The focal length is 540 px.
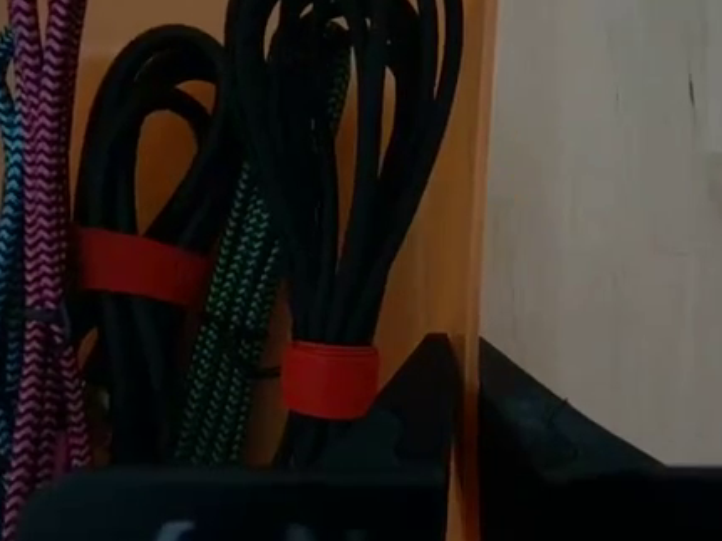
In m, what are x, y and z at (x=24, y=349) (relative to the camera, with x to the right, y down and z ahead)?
(-0.068, 0.016, 0.116)

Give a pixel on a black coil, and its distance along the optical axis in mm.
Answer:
[118, 151], 123 mm

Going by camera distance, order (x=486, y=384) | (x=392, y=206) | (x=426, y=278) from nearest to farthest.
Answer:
(x=486, y=384)
(x=392, y=206)
(x=426, y=278)

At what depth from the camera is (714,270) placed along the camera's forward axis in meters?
0.154

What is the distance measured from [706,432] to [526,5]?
138mm

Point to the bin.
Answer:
(469, 218)

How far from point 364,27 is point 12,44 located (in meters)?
0.072

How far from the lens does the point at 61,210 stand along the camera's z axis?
11.5cm

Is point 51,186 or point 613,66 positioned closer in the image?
point 51,186

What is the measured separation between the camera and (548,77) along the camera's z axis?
0.515 feet

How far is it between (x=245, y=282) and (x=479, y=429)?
0.230 ft

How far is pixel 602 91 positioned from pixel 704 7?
0.045 meters

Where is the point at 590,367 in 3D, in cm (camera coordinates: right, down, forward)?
(6.6, 2.8, 15.1)

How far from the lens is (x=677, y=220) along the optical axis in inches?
6.08

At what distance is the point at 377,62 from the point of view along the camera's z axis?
0.107m

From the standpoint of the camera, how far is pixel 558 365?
0.495ft

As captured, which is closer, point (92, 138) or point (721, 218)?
point (92, 138)

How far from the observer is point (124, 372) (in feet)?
0.403

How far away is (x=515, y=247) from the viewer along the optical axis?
153mm
